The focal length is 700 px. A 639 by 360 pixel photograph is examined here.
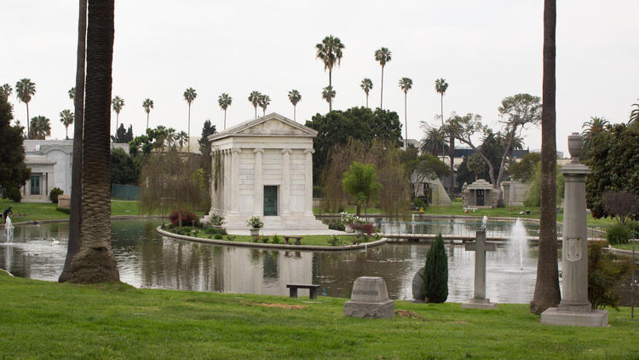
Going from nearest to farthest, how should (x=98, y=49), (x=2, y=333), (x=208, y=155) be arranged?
1. (x=2, y=333)
2. (x=98, y=49)
3. (x=208, y=155)

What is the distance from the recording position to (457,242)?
4578 cm

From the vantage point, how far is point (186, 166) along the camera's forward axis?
5594 centimetres

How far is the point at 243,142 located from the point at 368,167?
10.3 meters

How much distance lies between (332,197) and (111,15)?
4990 centimetres

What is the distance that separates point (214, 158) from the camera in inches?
2366

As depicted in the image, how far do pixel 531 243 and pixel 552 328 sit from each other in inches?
1260

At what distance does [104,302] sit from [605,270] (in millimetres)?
11038

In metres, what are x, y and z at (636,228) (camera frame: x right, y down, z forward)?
(20.07, 3.05, 44.31)

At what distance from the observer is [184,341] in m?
10.3

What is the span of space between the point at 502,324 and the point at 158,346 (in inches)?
295

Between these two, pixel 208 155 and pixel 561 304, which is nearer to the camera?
pixel 561 304

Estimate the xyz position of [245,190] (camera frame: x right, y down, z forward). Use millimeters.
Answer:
(-5642, 815, 53500)

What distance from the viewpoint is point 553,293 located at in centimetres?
1655

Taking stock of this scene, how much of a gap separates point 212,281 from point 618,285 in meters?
14.7

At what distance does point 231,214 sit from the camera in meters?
53.0

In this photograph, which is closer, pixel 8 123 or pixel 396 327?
pixel 396 327

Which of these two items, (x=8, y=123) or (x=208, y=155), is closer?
(x=8, y=123)

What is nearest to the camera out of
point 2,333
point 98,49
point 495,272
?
point 2,333

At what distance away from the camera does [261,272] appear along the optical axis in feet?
96.1

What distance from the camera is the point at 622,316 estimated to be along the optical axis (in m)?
16.8

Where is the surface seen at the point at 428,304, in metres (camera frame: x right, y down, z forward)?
(2.86, 3.29, 18.42)

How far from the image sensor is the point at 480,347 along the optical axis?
416 inches
